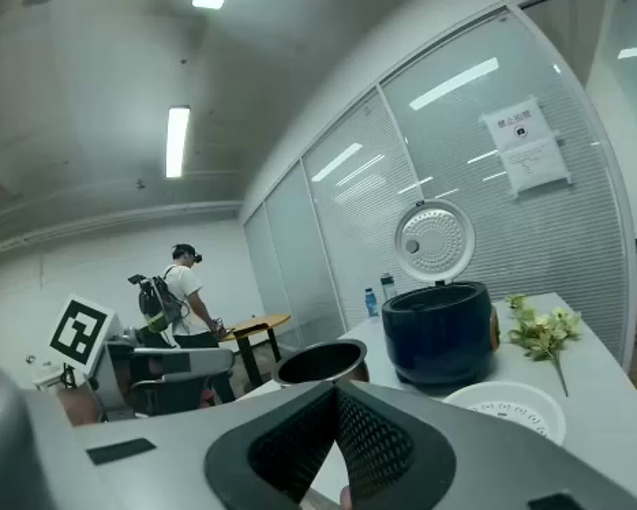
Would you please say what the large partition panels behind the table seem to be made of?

The partition panels seem to be made of glass.

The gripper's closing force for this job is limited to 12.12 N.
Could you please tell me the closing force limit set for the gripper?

The gripper's closing force is limited to 12.12 N.

Find the depth of the rice cooker located at (437, 332). Report lengths in meters.

approximately 0.36 meters

Report the depth value at the surface at (349, 195). Report lengths in meters.

approximately 1.76 meters

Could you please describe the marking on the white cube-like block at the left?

It has a black-and-white square marker pattern, like a fiducial tag.

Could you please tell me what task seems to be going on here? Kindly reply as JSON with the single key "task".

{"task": "handling the parts of an open rice cooker on a table with a gripper"}

Say the depth of the steamer tray located at (509, 409). Report lengths in meters.

approximately 0.22 meters

